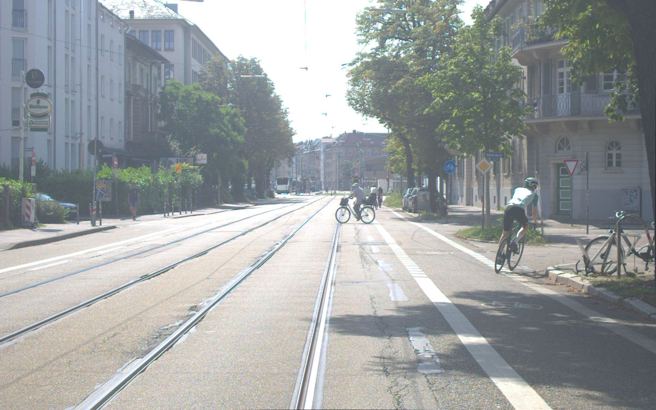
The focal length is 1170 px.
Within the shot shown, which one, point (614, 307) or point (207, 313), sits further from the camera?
point (614, 307)

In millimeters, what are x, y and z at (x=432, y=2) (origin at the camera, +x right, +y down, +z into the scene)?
(5479, -10121, 60109)

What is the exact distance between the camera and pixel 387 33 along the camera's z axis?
196ft

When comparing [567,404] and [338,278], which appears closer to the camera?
[567,404]

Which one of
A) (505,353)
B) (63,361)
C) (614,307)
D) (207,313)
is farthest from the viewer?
(614,307)

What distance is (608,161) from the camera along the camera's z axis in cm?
5063

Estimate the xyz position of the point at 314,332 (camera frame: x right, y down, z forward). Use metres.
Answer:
(-0.12, 1.37, 12.28)

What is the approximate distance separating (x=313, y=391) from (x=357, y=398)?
67 cm

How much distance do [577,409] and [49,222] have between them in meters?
35.1

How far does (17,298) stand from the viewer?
16042 mm

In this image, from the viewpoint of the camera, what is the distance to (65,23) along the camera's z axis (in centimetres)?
6838

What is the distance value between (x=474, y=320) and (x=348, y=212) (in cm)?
3579

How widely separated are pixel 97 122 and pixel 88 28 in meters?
6.30

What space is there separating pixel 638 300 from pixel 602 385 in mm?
6400

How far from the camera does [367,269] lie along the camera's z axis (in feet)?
71.7

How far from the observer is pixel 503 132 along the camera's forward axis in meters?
38.9

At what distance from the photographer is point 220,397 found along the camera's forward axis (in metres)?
8.36

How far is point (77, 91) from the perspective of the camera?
7240 centimetres

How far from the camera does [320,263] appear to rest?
23712 millimetres

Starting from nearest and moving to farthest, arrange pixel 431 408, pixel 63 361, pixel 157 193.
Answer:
1. pixel 431 408
2. pixel 63 361
3. pixel 157 193

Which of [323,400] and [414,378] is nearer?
[323,400]

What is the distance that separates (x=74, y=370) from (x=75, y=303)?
590 centimetres

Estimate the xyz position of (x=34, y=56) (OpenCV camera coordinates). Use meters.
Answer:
(-16.06, -7.91, 64.49)
